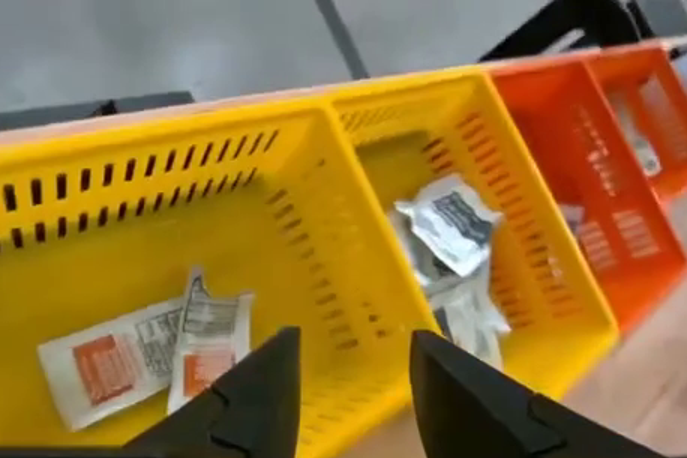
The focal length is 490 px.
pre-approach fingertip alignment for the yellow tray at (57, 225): 0.098 metres left / 0.015 metres up.
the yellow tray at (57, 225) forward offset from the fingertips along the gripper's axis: 0.063 metres.
